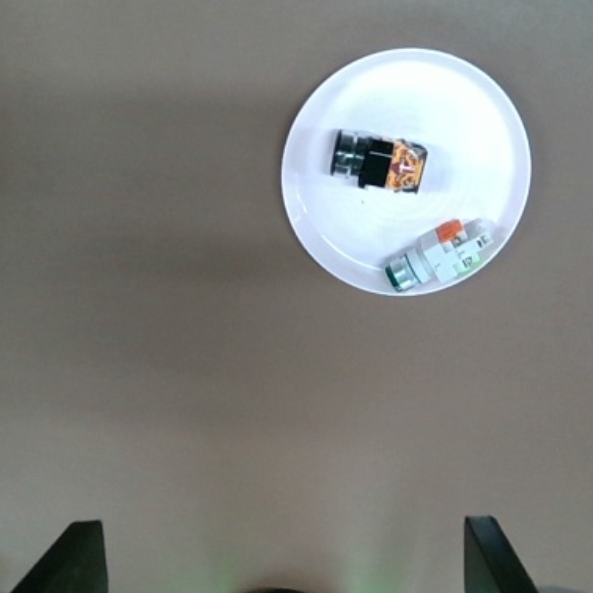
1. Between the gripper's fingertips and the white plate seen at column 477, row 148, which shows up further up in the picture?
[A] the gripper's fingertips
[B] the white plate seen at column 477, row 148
[B] the white plate seen at column 477, row 148
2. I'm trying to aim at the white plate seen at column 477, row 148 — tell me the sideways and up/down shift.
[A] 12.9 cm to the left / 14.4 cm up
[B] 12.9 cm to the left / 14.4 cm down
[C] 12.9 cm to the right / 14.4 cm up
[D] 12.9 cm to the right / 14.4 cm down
[C] 12.9 cm to the right / 14.4 cm up
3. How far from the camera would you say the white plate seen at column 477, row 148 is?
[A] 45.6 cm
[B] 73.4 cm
[A] 45.6 cm
